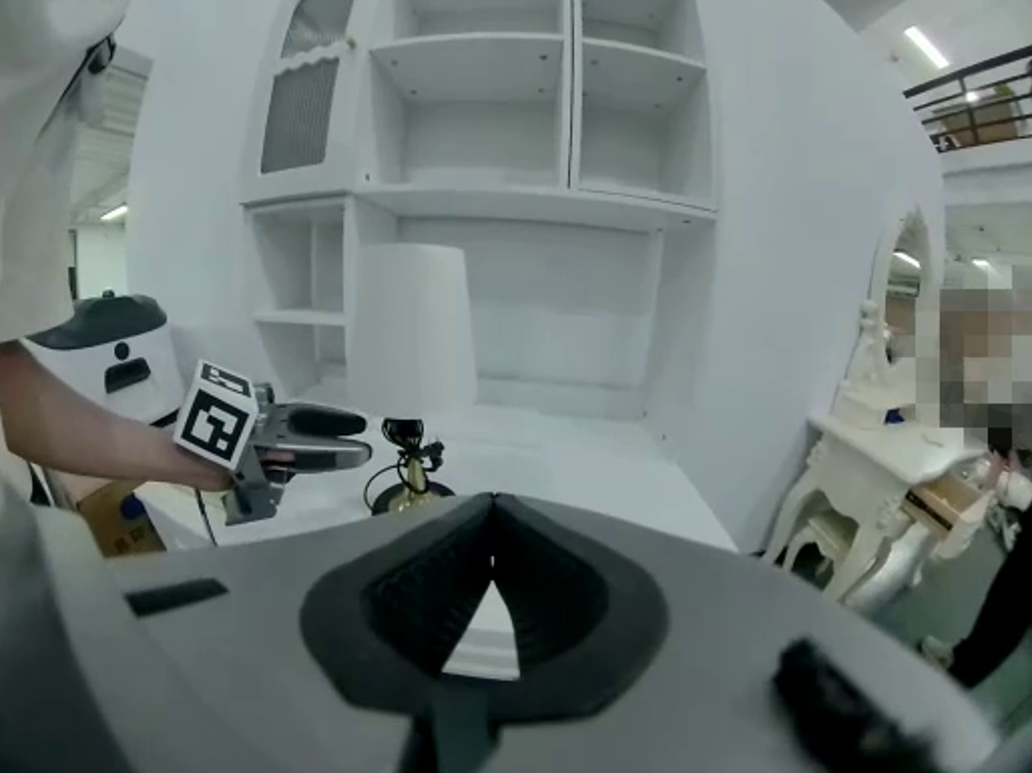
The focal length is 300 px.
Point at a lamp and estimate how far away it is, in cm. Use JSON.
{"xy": [410, 346], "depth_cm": 29.2}
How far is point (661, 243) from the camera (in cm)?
70.1
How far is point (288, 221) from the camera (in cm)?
66.7
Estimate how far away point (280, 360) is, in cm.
70.6
